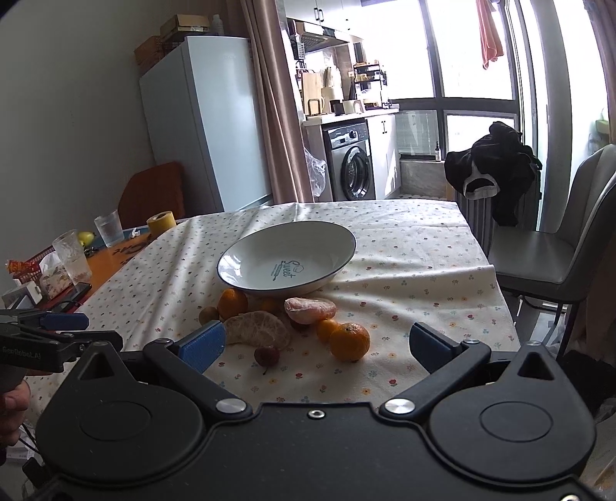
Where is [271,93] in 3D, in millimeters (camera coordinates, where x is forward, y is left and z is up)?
(1239, 221, 793)

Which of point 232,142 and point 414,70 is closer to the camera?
point 232,142

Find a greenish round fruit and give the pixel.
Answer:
(209, 314)

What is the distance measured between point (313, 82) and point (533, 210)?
1506 mm

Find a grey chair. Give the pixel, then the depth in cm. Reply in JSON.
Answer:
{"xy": [558, 254], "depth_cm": 78.4}

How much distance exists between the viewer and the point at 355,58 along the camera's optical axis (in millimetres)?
2494

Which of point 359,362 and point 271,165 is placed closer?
point 359,362

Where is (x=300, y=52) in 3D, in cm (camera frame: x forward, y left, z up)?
(150.3, 9.9, 129.5)

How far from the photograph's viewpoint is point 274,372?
26.4 cm

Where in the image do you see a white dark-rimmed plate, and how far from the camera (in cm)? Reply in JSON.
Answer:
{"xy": [339, 233], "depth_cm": 44.6}

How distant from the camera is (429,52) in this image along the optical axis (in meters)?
2.058

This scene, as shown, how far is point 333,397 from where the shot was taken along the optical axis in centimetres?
23.0

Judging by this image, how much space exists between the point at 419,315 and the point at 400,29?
2997mm

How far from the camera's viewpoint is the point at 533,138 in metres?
1.365

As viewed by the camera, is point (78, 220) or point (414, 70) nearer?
point (78, 220)

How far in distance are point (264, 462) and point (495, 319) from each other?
12.16 inches

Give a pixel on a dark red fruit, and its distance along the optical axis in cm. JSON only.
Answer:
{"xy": [266, 355], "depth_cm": 26.5}

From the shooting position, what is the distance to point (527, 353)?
0.068 m

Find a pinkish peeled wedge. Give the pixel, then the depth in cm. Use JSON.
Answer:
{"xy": [310, 309], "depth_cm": 28.3}

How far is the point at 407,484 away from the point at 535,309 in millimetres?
1521

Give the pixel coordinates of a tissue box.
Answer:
(56, 275)

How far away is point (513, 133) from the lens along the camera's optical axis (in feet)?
3.086

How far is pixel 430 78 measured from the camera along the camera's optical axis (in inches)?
88.25
